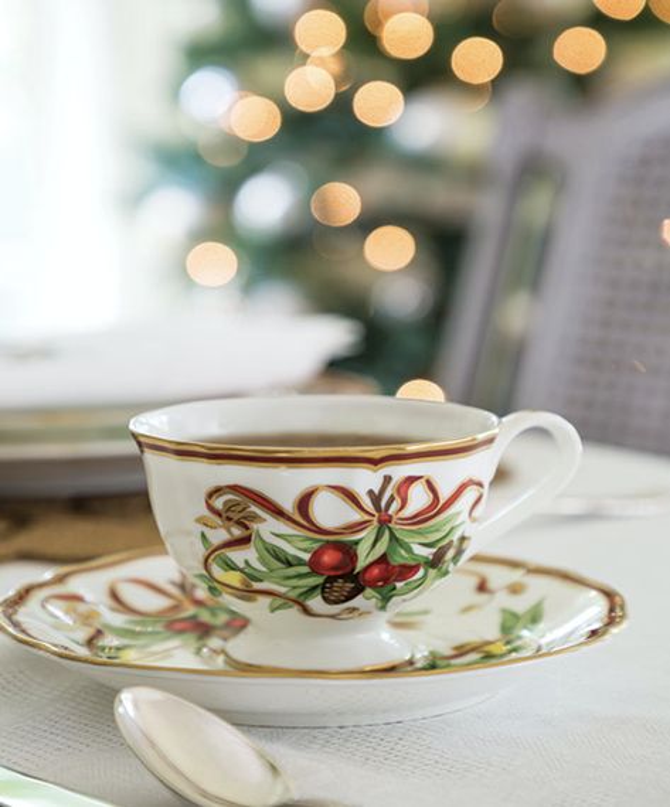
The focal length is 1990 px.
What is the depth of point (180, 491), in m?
0.525
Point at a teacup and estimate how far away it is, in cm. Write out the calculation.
Position in the image: (330, 516)
Opposite edges: (160, 533), (568, 477)
Apparent span = √((568 − 160)² + (533 − 477)²) = 412 px
Real span ≈ 10.8 cm
Depth = focal length × real span / apparent span = 1990 × 10.8 / 412 = 52.2 cm
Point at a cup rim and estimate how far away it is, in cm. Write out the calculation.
Position in the image: (359, 449)
Opposite edges: (129, 429), (497, 429)
Apparent span = 497 − 129 = 368 px
Real span ≈ 9.8 cm
Depth = focal length × real span / apparent span = 1990 × 9.8 / 368 = 53.0 cm
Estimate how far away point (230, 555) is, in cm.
52.1
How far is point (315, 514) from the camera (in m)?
0.510
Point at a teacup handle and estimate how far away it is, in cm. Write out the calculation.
Position in the image: (543, 483)
Opposite edges: (478, 551), (561, 418)
Apparent span = √((561 − 478)² + (551 − 418)²) = 157 px
Real span ≈ 4.4 cm
Depth = focal length × real span / apparent span = 1990 × 4.4 / 157 = 55.8 cm
